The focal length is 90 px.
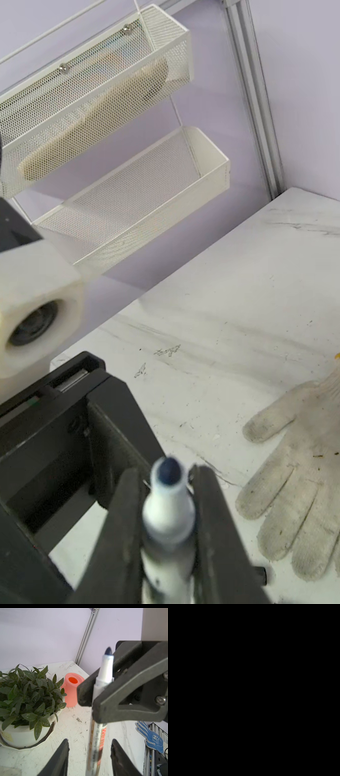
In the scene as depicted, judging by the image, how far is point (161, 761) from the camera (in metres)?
0.42

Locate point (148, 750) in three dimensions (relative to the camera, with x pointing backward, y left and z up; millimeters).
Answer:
(-464, -332, -280)

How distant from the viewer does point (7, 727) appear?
0.588ft

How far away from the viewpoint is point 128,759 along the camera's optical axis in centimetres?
6.6

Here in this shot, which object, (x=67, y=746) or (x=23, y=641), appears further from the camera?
(x=23, y=641)

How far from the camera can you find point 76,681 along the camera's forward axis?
409 mm

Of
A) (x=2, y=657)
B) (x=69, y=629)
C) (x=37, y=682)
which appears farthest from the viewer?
(x=69, y=629)

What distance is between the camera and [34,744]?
11.51 inches

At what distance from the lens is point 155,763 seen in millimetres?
413

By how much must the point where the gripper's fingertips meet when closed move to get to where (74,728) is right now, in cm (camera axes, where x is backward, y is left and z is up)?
(-29.2, 4.3, -8.7)

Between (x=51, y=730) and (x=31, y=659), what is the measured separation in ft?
1.20

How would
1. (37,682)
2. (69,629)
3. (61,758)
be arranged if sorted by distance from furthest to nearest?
(69,629) → (37,682) → (61,758)

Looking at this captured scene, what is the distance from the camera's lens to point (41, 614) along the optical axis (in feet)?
1.35

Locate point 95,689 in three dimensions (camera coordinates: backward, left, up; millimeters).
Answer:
(-62, -8, 2)

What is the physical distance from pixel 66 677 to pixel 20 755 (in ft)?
0.88

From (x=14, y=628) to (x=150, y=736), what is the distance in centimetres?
81.5

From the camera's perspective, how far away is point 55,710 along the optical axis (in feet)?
0.74

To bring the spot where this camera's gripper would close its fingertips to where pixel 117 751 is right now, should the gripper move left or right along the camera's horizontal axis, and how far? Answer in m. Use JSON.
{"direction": "right", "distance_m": 0.020}

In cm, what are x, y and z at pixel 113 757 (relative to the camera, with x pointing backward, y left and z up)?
(-8.6, -2.7, -5.6)

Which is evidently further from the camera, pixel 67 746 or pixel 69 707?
pixel 69 707

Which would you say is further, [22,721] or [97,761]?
[22,721]

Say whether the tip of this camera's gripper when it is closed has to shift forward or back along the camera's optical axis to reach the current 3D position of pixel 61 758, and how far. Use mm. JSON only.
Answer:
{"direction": "back", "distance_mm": 22}

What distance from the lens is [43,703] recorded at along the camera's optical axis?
0.635 ft

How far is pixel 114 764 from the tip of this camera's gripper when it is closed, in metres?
0.03

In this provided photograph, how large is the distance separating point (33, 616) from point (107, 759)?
0.60 m

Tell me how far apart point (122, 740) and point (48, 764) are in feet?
1.49

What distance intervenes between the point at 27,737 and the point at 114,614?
70.4 cm
